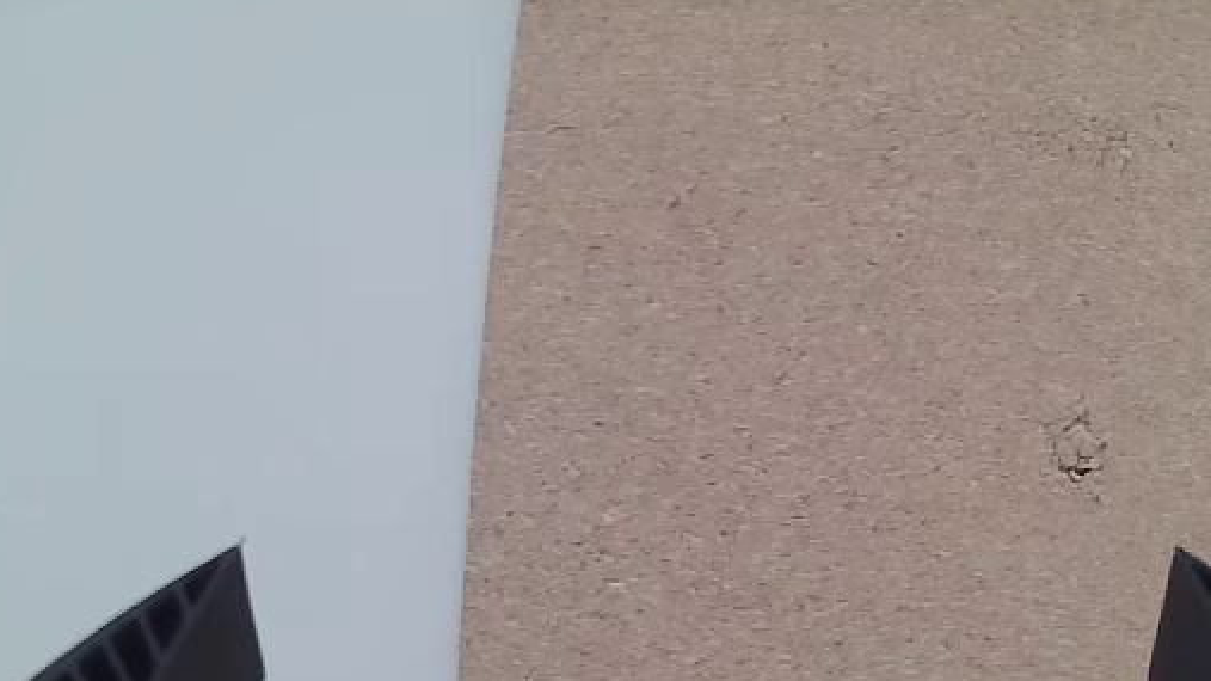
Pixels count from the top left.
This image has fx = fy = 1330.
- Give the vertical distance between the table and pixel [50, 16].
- It's 0.0 cm up.
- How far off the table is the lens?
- The camera is at 25.1 cm.
